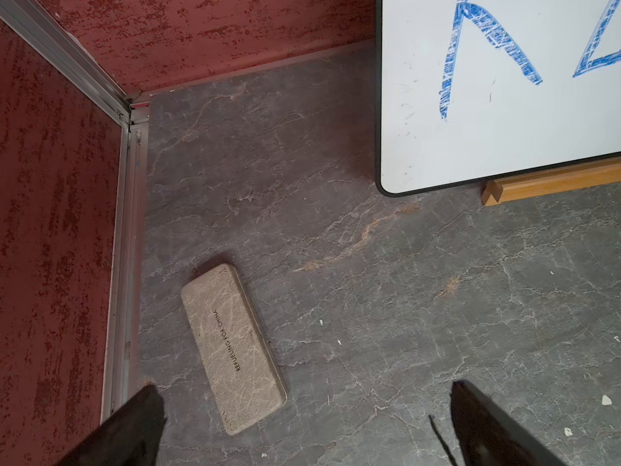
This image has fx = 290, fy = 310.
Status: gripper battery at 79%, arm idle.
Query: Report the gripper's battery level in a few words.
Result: Battery at 79%
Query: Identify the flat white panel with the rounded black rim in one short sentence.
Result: It is a whiteboard.
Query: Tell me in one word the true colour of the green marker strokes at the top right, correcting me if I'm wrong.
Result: Blue
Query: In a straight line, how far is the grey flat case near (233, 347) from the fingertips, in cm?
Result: About 24.4 cm
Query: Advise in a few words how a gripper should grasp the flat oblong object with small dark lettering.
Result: Grip across its narrow width.
